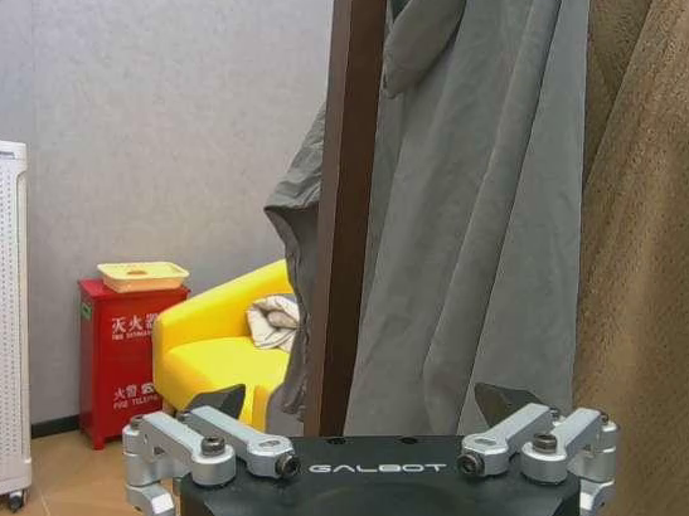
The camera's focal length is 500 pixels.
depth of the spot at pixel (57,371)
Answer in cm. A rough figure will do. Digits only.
179
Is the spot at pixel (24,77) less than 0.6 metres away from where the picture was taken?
Nope
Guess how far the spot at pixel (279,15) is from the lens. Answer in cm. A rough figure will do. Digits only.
216
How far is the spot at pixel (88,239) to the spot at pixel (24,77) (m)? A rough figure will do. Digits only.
0.56
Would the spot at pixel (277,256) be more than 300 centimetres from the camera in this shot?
Nope
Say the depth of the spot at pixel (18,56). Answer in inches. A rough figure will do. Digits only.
62
